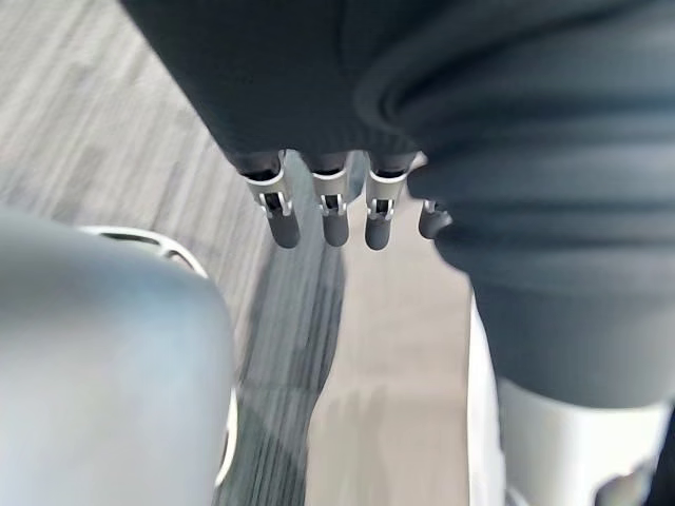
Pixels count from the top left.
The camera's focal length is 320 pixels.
Of the point at 661,46 and the point at 312,238, which lies nearer to the camera?
[A] the point at 661,46 [B] the point at 312,238
[A] the point at 661,46

Could you figure out which of the point at 633,453 and the point at 122,479 is farther away?
[A] the point at 122,479 [B] the point at 633,453
[A] the point at 122,479

From the camera's point of view, is the point at 234,206 or the point at 333,85 farther away?
[A] the point at 234,206 [B] the point at 333,85
[A] the point at 234,206

Depth estimate for the point at 138,151, please.
[A] 1.141 m [B] 0.545 m
[B] 0.545 m

In the actual world, the point at 138,151 is how far from the point at 122,479?
[A] 1.232 m [B] 0.569 m
[B] 0.569 m

How far apart, point to point, are the point at 234,206 and the point at 633,453?
[A] 2.901 m [B] 0.621 m [C] 1.039 m [D] 1.736 m
[B] 0.621 m

